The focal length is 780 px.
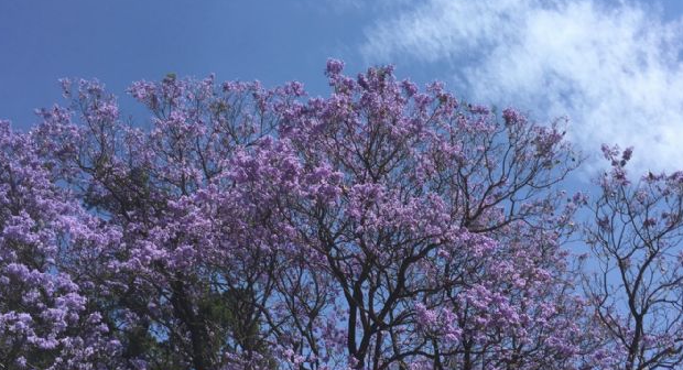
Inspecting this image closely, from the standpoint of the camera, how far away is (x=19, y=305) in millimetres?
11924

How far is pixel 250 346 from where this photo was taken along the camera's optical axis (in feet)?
43.4

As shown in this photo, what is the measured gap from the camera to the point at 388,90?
44.1 feet

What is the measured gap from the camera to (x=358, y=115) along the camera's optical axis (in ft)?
43.8

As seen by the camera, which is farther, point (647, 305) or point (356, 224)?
point (647, 305)

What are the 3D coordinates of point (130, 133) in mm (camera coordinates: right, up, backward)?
(-4362, 1059, -16219)

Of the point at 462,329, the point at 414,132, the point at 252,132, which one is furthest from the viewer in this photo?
the point at 252,132

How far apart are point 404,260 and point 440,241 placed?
2.21 ft

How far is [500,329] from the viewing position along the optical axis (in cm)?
1176

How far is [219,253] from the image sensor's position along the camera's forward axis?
502 inches

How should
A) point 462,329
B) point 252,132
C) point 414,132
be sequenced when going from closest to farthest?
1. point 462,329
2. point 414,132
3. point 252,132

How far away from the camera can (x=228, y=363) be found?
40.0ft

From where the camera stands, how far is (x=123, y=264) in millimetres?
11938

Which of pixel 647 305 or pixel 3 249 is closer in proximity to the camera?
pixel 3 249

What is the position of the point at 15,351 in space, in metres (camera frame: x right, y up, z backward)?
(-4.75, -2.44, -11.41)

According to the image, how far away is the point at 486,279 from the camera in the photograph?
41.8 feet

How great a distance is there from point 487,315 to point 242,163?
429cm

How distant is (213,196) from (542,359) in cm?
600

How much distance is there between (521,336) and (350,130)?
441cm

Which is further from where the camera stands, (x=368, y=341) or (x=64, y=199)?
(x=64, y=199)

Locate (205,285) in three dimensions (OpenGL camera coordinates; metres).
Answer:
(-2.39, -1.77, -13.69)

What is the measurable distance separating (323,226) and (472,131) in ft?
12.1

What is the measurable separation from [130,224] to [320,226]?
14.7 ft
